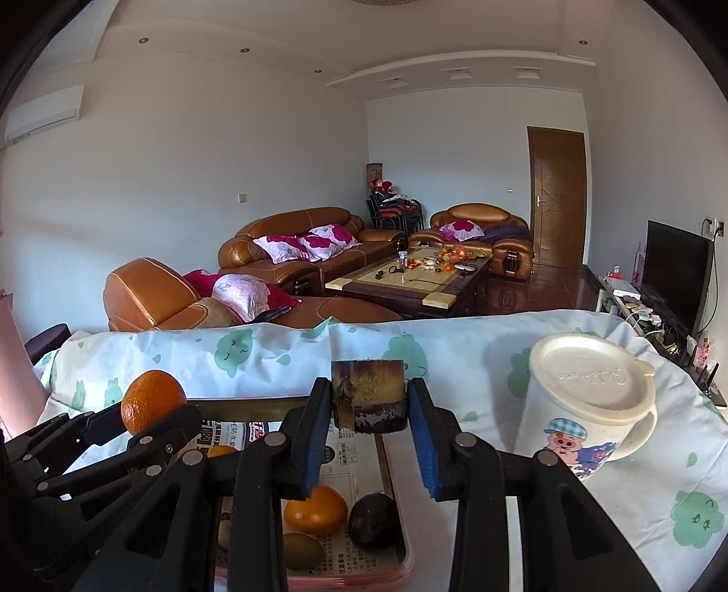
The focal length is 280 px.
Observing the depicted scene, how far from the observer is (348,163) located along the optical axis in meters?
3.80

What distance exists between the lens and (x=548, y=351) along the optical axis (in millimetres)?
162

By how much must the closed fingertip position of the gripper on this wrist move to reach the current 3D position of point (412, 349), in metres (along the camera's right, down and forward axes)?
(0.041, -0.003, 0.131)

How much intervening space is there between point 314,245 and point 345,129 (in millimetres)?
2383

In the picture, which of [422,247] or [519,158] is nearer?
[422,247]

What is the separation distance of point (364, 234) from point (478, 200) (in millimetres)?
1817

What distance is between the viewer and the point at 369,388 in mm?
109

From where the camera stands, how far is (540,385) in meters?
0.13

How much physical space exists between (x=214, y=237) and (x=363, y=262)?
1.52 meters

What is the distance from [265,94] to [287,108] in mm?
371

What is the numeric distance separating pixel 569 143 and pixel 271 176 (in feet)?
13.34

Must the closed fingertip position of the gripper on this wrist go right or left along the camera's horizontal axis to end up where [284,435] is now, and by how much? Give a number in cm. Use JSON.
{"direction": "left", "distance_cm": 2.6}

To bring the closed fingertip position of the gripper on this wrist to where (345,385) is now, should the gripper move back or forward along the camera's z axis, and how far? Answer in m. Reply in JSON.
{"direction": "back", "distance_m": 0.020}

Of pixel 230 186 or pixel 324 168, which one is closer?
pixel 230 186

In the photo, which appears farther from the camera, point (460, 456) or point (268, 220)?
point (268, 220)

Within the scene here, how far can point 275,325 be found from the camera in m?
0.32

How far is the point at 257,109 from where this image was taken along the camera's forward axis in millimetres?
2332

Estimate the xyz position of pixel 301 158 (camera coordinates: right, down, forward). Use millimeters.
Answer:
(-824, -1951, 3054)

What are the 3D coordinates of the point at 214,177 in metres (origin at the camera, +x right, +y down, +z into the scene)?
(-1.473, -1.321, 2.182)

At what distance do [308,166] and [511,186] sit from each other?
9.322 ft

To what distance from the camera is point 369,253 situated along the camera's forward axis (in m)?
2.87

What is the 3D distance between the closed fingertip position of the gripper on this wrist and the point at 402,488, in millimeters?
106

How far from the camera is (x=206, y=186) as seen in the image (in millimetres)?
2133

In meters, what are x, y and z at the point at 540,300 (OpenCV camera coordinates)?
(1.777, -0.134, 2.467)

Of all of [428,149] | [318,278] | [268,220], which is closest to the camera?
[318,278]

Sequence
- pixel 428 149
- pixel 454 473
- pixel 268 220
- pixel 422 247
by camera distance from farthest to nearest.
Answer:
pixel 428 149 > pixel 422 247 > pixel 268 220 > pixel 454 473

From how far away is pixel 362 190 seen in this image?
4176mm
